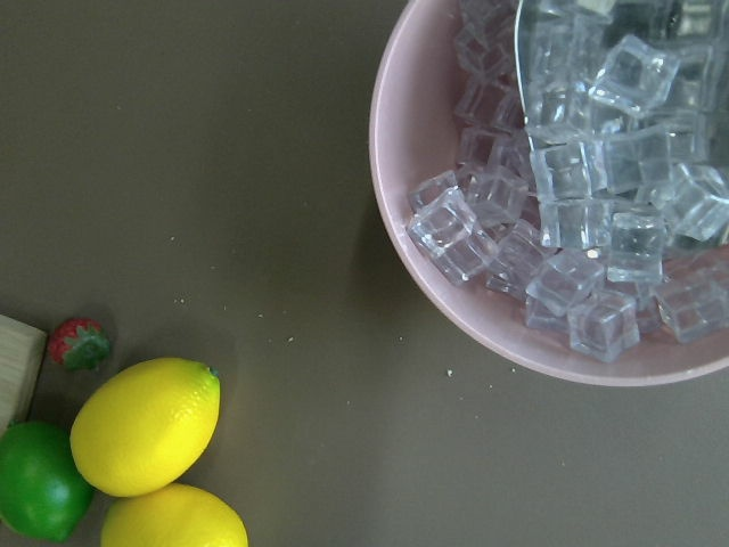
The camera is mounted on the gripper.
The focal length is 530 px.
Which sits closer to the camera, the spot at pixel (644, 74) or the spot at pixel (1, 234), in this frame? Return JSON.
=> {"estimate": "spot at pixel (644, 74)"}
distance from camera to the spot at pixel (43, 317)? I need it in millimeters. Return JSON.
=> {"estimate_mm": 346}
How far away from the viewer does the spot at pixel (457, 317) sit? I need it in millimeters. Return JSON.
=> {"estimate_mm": 218}
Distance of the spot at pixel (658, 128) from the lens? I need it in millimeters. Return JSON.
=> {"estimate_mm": 211}
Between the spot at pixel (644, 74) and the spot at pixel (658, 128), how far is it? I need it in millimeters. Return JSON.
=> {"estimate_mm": 23}
